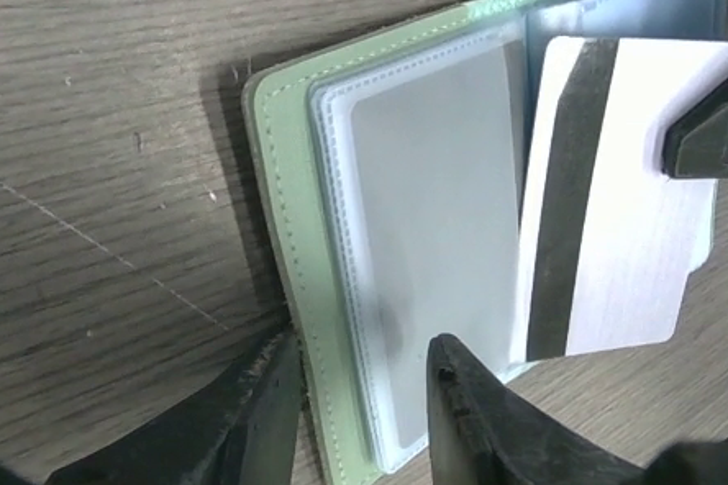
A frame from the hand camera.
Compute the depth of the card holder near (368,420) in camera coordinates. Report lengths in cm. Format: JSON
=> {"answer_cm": 16.0}
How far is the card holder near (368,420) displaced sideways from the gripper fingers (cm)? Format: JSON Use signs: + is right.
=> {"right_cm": 0.2}
